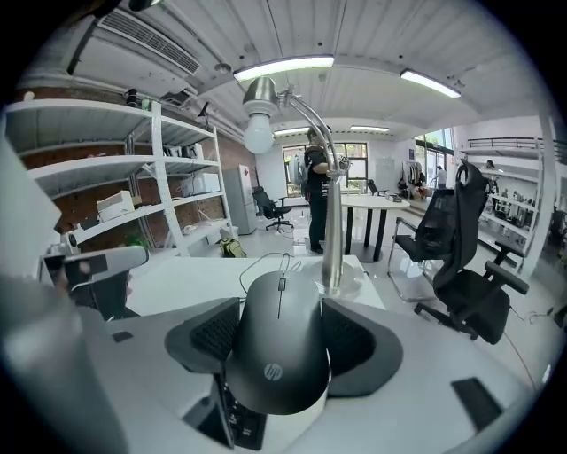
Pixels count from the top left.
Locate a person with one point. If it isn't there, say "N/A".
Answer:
[316, 199]
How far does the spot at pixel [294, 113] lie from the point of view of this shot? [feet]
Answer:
Close to 8.9 feet.
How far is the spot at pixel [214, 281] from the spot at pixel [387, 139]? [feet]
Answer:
Approximately 21.6 feet.
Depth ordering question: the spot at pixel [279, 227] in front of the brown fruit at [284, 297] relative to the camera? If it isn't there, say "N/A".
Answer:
N/A
